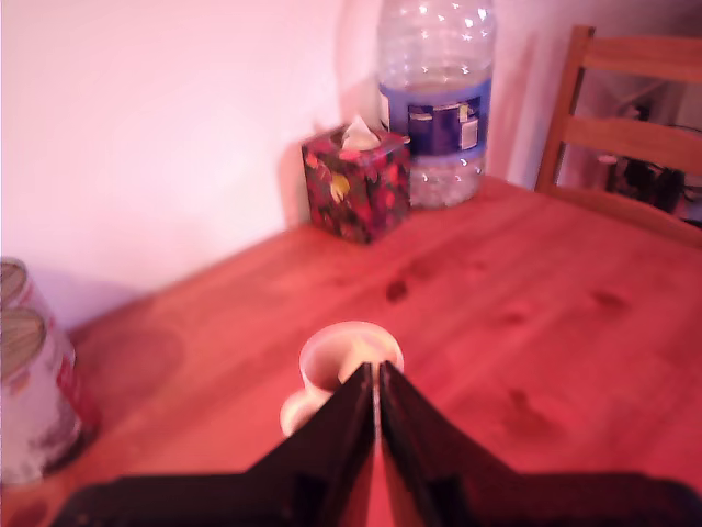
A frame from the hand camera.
Less than 380 mm from the camera: is that where pixel 405,258 is? True or false?
=> False
Distance of pixel 508,163 from the lens in mm? Roughly is fine.
=> 959 mm
Along the viewing direction, how far away is pixel 354,197 in mm? Roughly is fine.
=> 635 mm
I want to know how far pixel 672,154 is from the camera. (in mm) Roughly is fine.
=> 721 mm
Can you tell if pixel 486,467 is closer to the camera than pixel 105,231? True or false?
=> True
Find the distance between pixel 293,161 and the camera. (in mm) Roughly is fine.
=> 678 mm
how far is pixel 508,163 from pixel 354,197 in real life
(in mm) Roughly is fine.
=> 454 mm
